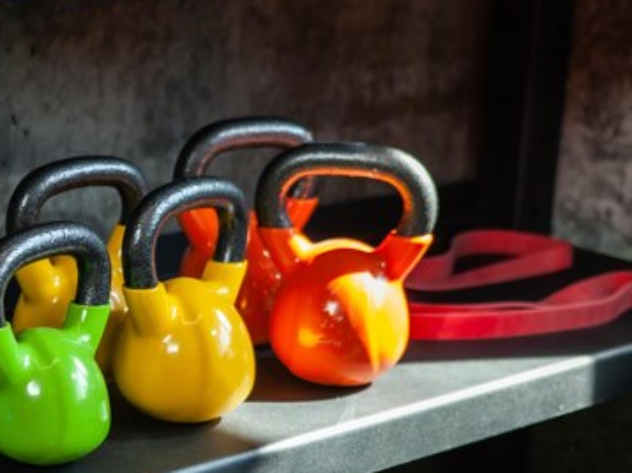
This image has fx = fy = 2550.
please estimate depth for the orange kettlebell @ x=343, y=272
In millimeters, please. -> The orange kettlebell @ x=343, y=272 appears at a camera distance of 2344 mm.
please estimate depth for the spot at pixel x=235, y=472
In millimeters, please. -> The spot at pixel x=235, y=472 appears at a camera distance of 2200 mm.
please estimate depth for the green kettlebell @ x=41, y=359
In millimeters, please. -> The green kettlebell @ x=41, y=359 appears at a camera distance of 2139 mm.
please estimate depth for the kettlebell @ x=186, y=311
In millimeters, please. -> The kettlebell @ x=186, y=311 appears at a camera distance of 2240 mm.
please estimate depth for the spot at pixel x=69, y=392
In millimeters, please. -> The spot at pixel x=69, y=392 appears at a camera distance of 2131 mm.
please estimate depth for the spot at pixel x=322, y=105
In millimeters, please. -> The spot at pixel x=322, y=105 appears at a camera distance of 2892 mm.
